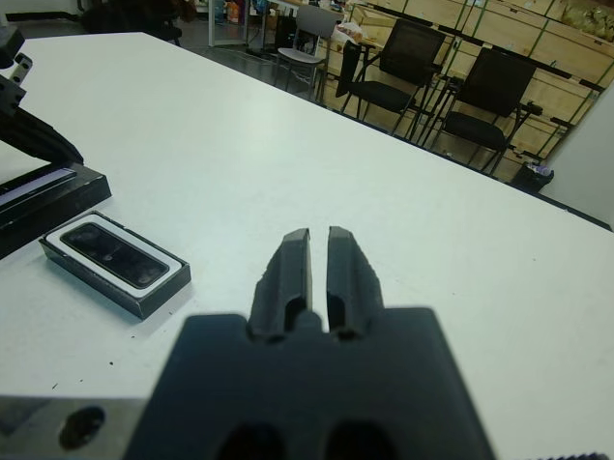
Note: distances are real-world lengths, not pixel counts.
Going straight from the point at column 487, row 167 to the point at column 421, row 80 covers 88 centimetres.
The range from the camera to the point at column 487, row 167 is 233 centimetres.
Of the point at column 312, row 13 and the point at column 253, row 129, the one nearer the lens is the point at column 253, row 129.
